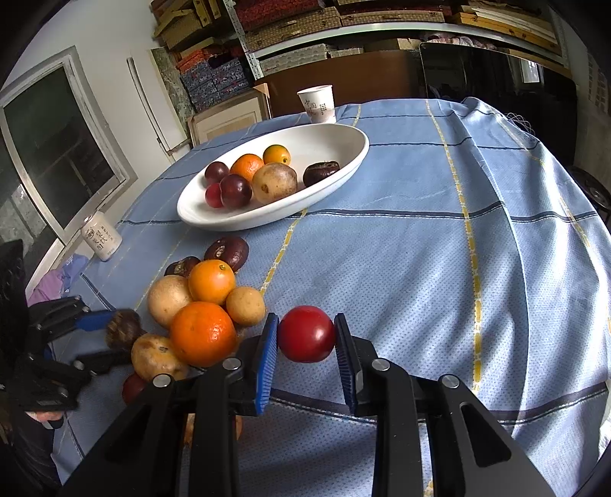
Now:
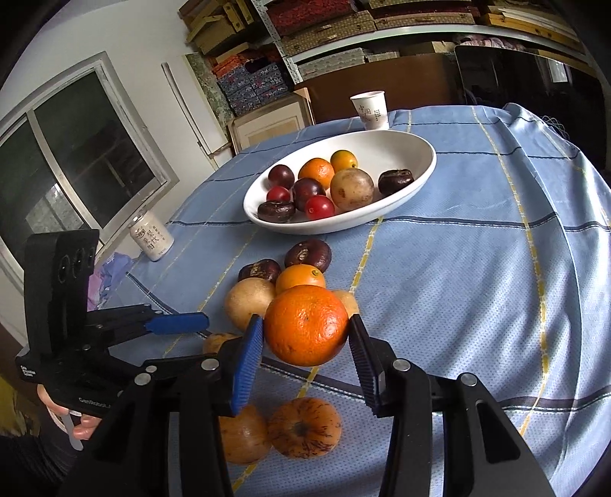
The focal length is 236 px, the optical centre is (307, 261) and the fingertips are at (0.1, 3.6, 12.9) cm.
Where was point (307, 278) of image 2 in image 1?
[213, 275]
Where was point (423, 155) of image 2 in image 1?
[355, 146]
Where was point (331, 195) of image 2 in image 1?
[253, 190]
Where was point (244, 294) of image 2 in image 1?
[160, 291]
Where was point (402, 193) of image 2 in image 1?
[320, 185]
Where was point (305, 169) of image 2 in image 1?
[235, 166]
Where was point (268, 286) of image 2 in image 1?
[182, 283]
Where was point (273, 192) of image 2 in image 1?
[210, 189]
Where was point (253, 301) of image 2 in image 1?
[167, 298]
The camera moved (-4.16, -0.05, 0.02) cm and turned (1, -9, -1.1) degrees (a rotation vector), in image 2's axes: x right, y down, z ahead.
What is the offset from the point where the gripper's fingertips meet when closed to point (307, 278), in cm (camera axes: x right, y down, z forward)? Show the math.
Match in image 1: (213, 275)
Lens distortion: too large to triangulate
Estimated depth: about 16.6 cm
Right of the camera = (x - centre x) * depth / focal length = (307 - 307) * 16.6 / 236 = 0.0 cm
Down from the camera = (y - centre y) * depth / focal length = (278 - 261) * 16.6 / 236 = 1.2 cm
From the fingertips = (right, down, depth) - fingertips = (0.0, 1.2, 16.6) - (0.1, 3.6, 12.9) = (-0.1, -2.4, 3.7) cm
Would closing now pinch that exact spot? no
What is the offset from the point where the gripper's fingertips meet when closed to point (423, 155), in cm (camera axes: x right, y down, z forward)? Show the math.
Match in image 1: (355, 146)
Lens distortion: too large to triangulate
Estimated depth: about 24.4 cm
Right of the camera: about 14.4 cm
Down from the camera: about -13.0 cm
From the fingertips = (right, down, depth) - fingertips = (14.4, -13.0, 24.4) - (0.1, 3.6, 12.9) = (14.3, -16.6, 11.5) cm
Would closing now pinch that exact spot? no
